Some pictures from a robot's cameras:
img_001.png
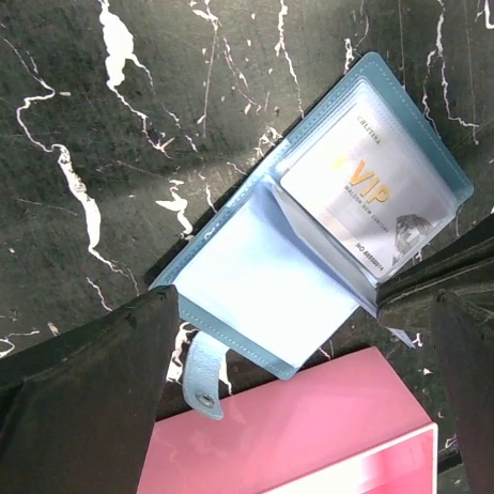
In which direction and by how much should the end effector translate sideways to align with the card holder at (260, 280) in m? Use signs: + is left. 0.023
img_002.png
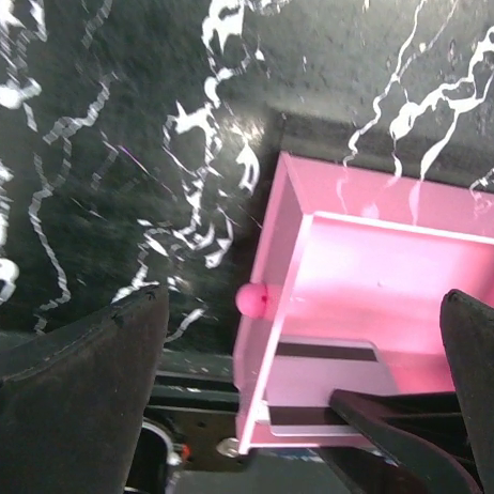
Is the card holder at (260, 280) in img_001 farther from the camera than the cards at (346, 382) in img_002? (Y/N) N.
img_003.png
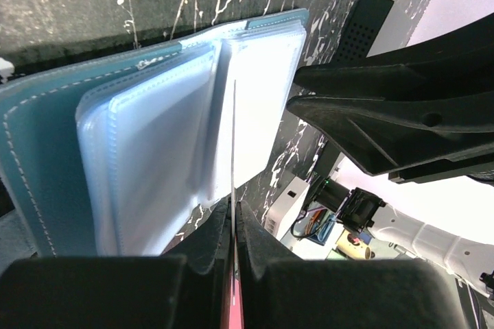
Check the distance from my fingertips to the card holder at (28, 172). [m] 0.094
